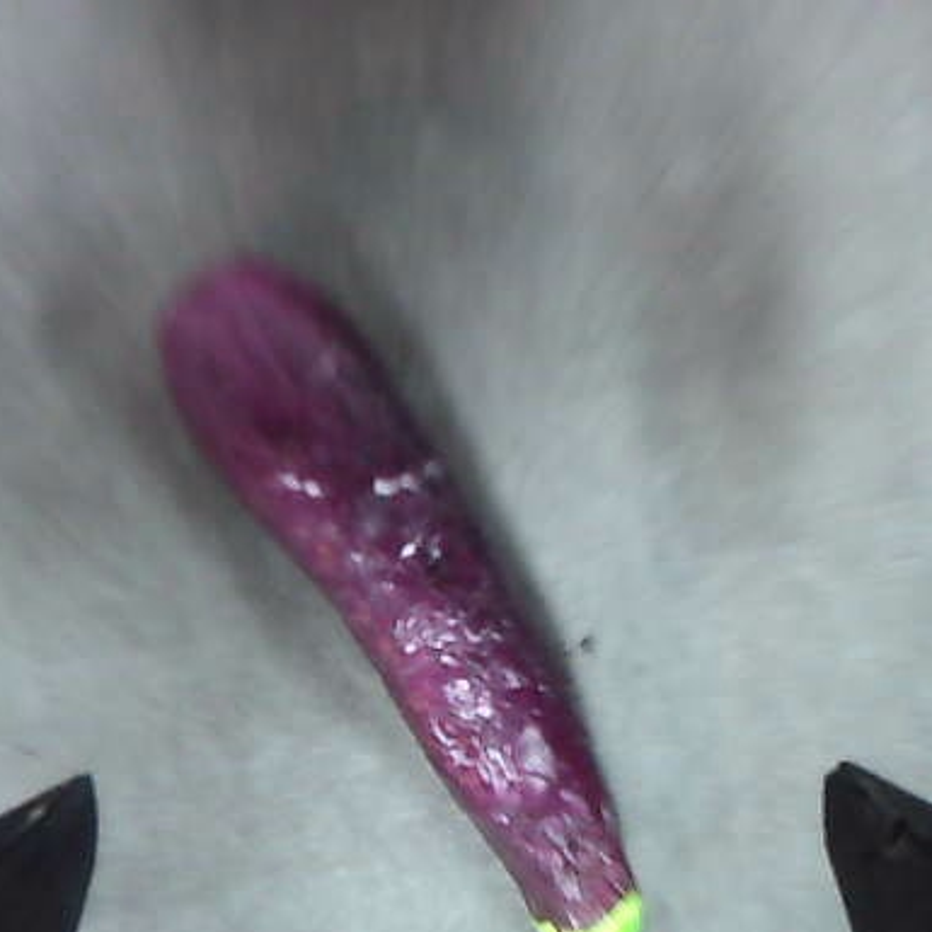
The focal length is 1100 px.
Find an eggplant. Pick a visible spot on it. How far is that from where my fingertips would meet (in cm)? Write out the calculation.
Where the fingertips would meet: pixel (466, 805), depth ≈ 13.3 cm
Eggplant: pixel (289, 400), depth ≈ 19.4 cm
Forward = object depth - fingertip depth = 19.4 - 13.3 = 6.1 cm
Right of the fingertips ≈ -3.1 cm
Down from the fingertips ≈ -5.9 cm
Distance = √(forward² + right² + down²) = √(6.1² + (-3.1)² + (-5.9)²) = 9.0 cm
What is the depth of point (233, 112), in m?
0.23
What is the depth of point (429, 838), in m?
0.24
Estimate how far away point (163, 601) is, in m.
0.23
